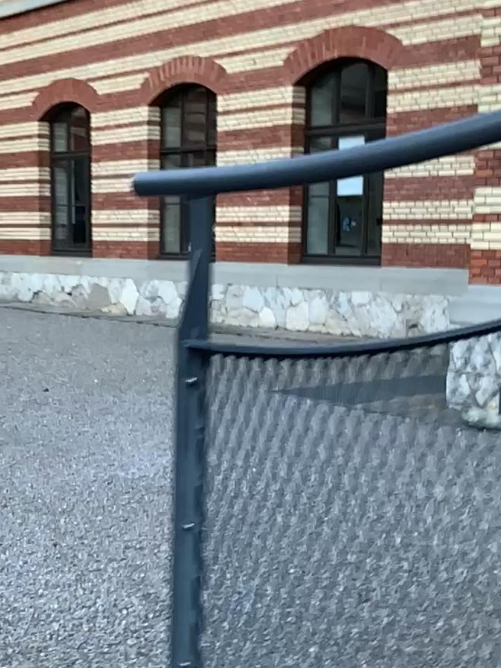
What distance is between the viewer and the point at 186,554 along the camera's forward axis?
1.53m

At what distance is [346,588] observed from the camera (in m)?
1.44

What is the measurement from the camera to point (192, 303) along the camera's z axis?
57.9 inches

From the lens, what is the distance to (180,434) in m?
1.47

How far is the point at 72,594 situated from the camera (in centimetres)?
470
